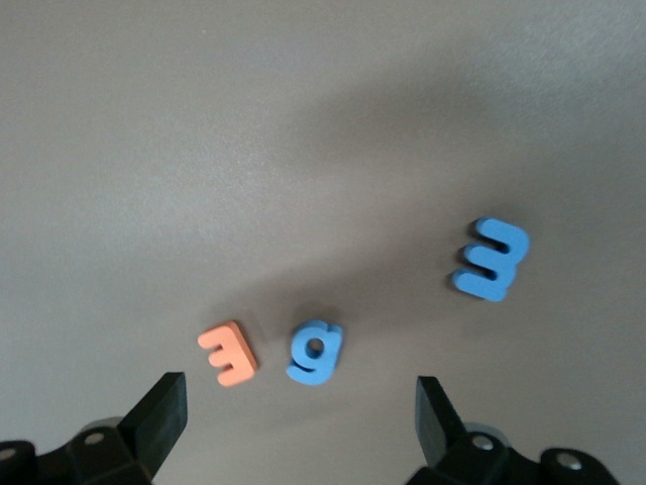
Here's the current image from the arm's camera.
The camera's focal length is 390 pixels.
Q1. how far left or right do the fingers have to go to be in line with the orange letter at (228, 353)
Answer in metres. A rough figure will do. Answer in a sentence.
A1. The side offset from the fingertips to the orange letter at (228, 353) works out to 0.04 m left.

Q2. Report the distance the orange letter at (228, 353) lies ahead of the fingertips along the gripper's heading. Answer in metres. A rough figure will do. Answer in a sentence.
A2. The along-axis distance from the fingertips to the orange letter at (228, 353) works out to 0.04 m.

